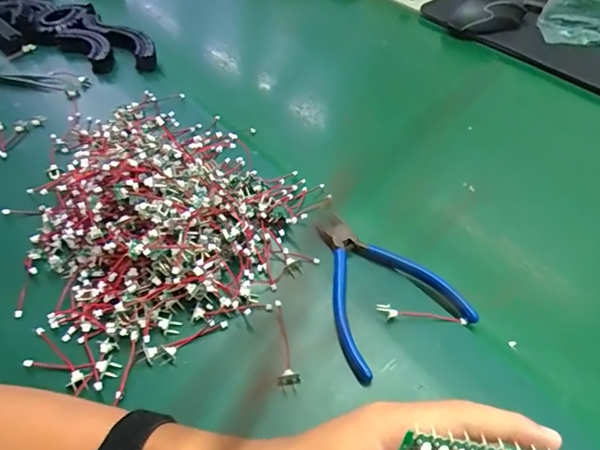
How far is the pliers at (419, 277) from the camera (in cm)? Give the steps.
Edge pixels: (316, 225), (477, 322)
Real span across the view ≈ 14.9 cm
Span in the image = sqrt((477 - 316)^2 + (322 - 225)^2) = 188 px
Focal length ≈ 470 px
Distance = focal length * real span / span in the image = 470 * 14.9 / 188 = 37.2 cm
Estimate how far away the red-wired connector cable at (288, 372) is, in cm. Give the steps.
Edge pixels: (281, 302), (284, 392)
Real span across the view ≈ 6.4 cm
Span in the image = sqrt((284 - 281)^2 + (392 - 302)^2) = 90 px
Distance = focal length * real span / span in the image = 470 * 6.4 / 90 = 33.4 cm
